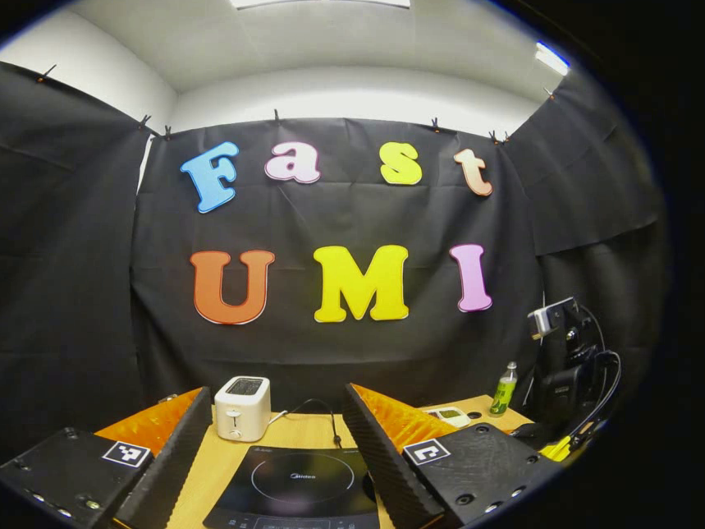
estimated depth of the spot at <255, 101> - 1.579 metres
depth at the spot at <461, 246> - 0.983 metres
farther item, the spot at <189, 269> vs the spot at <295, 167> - The spot at <295, 167>
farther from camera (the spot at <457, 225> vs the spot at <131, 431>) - The spot at <457, 225>
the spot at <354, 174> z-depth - 1.036 metres
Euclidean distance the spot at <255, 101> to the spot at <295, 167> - 1.247 metres
